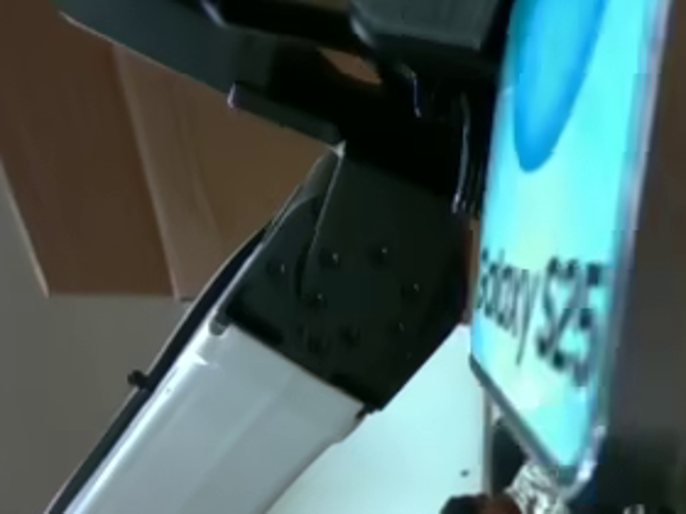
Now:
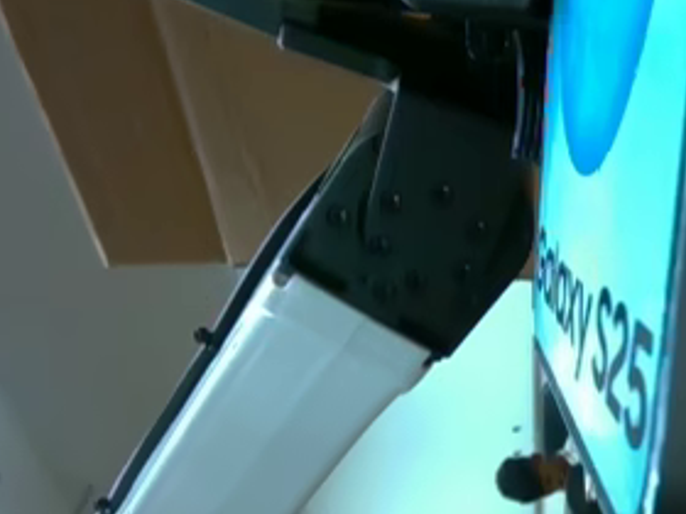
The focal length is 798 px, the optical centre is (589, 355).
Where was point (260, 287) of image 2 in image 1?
[197, 334]
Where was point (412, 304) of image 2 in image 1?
[346, 358]
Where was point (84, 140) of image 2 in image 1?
[31, 169]
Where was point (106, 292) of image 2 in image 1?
[45, 320]
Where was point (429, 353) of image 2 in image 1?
[363, 406]
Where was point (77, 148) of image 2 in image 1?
[23, 175]
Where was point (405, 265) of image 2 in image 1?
[343, 317]
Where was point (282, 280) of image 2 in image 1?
[219, 329]
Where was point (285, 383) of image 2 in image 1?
[218, 427]
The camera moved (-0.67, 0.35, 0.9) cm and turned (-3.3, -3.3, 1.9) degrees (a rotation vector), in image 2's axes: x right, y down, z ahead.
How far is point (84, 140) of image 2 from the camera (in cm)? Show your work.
Match in image 1: (31, 169)
Lens distortion: too large to triangulate
Depth ≈ 80.7 cm
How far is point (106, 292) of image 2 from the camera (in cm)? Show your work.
Match in image 1: (45, 320)
Lens distortion: too large to triangulate
Depth ≈ 260.8 cm
